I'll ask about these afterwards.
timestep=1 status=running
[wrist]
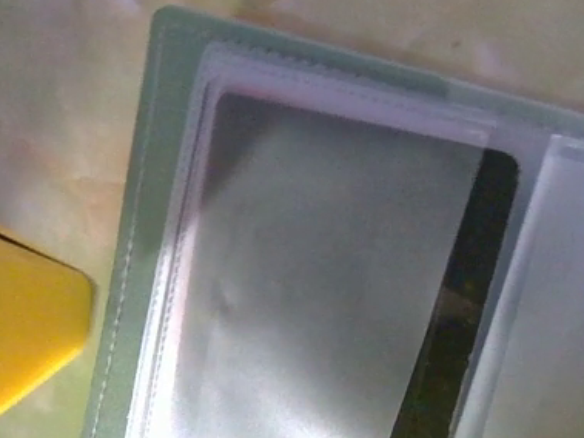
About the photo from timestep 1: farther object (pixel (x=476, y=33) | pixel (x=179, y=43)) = pixel (x=179, y=43)
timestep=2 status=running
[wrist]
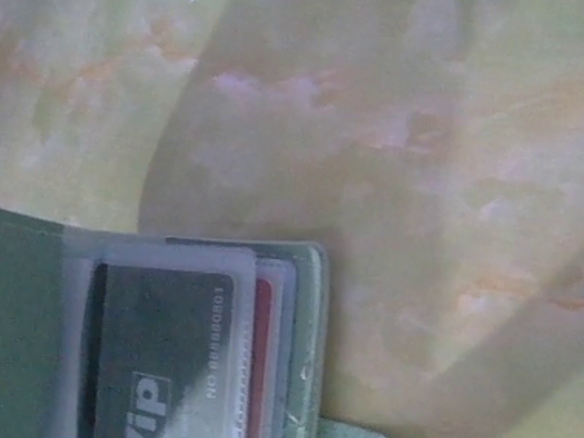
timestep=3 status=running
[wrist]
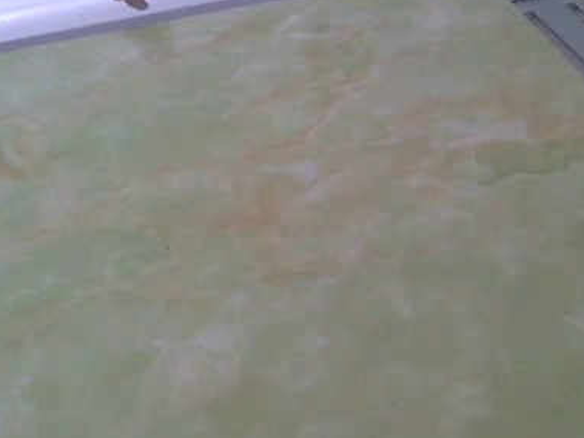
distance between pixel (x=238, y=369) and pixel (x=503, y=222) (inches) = 5
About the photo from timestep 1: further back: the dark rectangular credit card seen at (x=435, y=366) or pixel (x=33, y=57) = pixel (x=33, y=57)
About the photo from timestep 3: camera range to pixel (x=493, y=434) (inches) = 7
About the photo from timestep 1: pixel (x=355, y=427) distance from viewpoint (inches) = 4
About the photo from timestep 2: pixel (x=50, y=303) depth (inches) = 6
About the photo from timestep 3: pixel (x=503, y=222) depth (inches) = 9
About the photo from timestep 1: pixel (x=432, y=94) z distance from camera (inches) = 4
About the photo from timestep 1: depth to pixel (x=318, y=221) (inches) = 4
